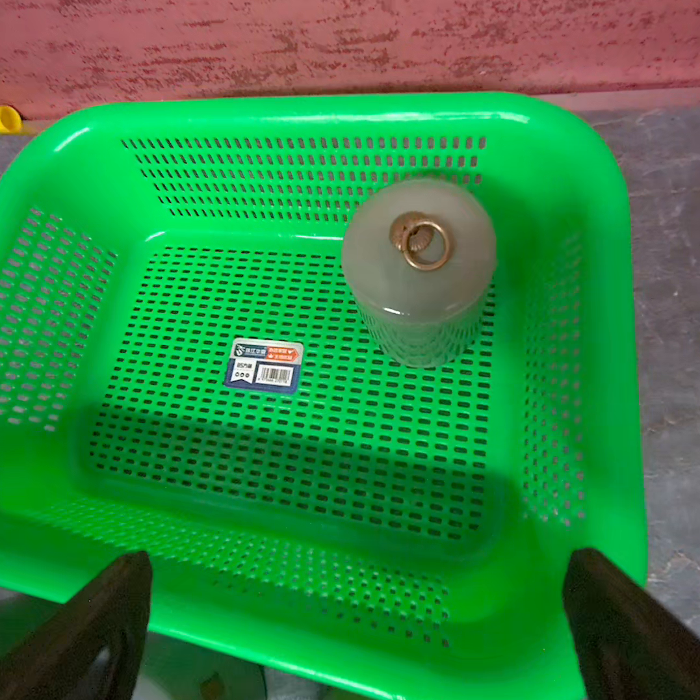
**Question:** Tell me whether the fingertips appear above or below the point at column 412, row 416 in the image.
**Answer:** In the image, the fingertips are below the point at column 412, row 416.

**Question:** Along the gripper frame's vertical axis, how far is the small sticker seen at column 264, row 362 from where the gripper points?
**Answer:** Go 0.072 meters down.

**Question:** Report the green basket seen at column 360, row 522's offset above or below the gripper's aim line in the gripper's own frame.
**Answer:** Move 0.131 meters down.

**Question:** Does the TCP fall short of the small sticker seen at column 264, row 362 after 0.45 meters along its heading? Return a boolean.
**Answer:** False

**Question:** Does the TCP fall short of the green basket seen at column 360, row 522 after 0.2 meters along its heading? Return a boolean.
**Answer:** False

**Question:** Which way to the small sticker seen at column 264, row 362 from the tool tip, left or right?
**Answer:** Left, as far as I can tell.

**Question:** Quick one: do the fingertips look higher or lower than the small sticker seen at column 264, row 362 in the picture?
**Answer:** In the picture, the fingertips appear lower than the small sticker seen at column 264, row 362.

